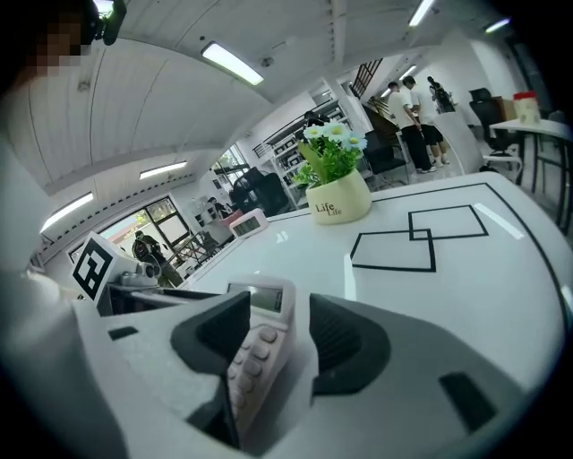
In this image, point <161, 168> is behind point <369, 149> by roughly 0.51 m.
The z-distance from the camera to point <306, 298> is 0.14 m.
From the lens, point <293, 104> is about 3.11 m away.
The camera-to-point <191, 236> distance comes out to 4.10 m.
